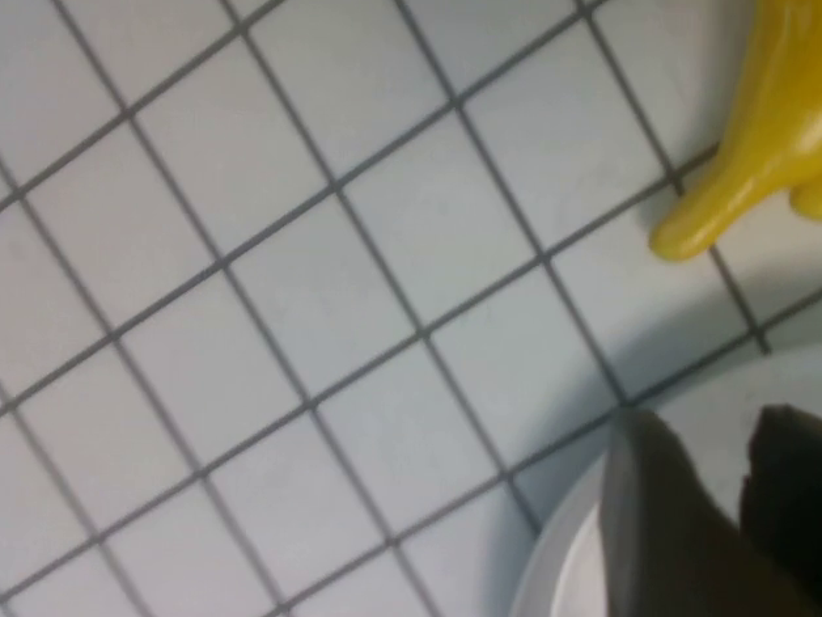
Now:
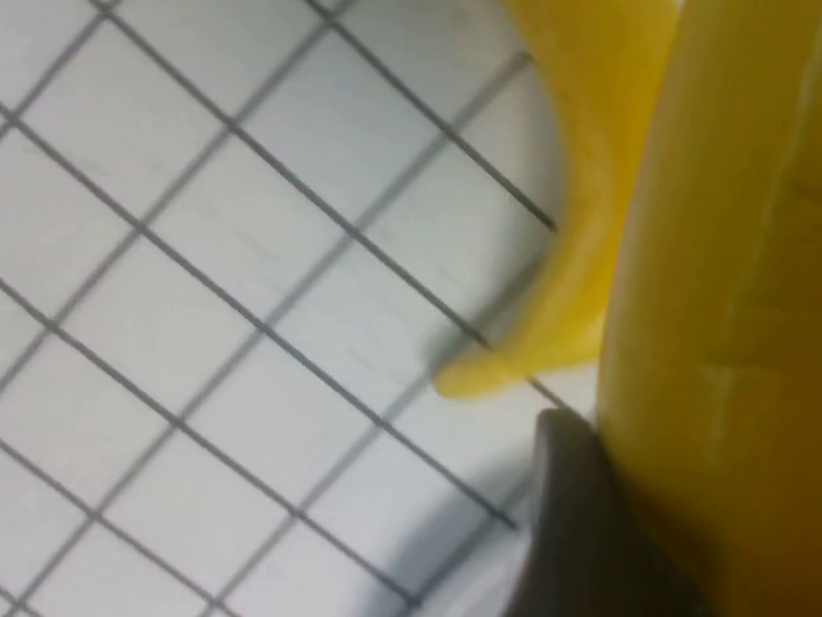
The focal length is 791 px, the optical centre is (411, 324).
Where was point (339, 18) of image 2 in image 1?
out of view
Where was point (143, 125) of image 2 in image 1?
out of view
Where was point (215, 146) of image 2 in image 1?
out of view
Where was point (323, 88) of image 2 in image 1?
out of view
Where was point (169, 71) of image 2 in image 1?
out of view
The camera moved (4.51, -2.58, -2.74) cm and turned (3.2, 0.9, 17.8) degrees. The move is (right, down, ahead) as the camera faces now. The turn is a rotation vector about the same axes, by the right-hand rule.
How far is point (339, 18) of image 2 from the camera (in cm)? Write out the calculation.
Same point in image 1: out of view, so can't triangulate
Estimated depth ≈ 22.2 cm
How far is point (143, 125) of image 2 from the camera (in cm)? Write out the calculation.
Same point in image 1: out of view, so can't triangulate
Estimated depth ≈ 22.6 cm
